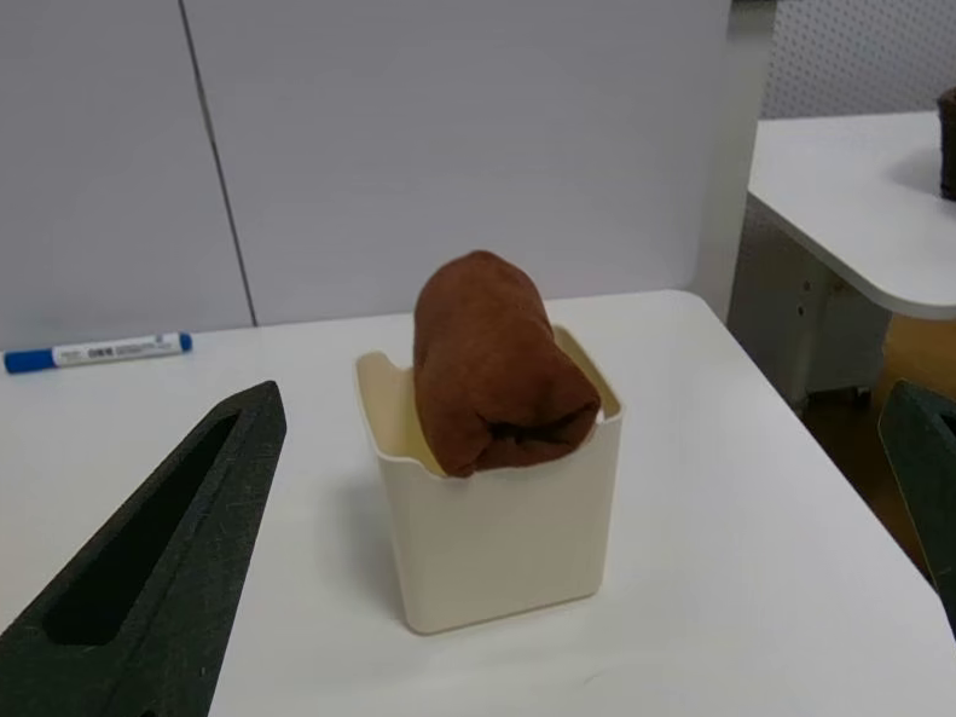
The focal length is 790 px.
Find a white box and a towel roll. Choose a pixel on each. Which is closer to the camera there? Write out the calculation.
White box: at (508, 533), depth ≈ 37.9 cm
Towel roll: at (494, 364), depth ≈ 33.0 cm
Comparison: 33.0 < 37.9
Answer: towel roll
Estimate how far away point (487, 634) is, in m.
0.415
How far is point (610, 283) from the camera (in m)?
0.724
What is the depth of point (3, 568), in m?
0.460
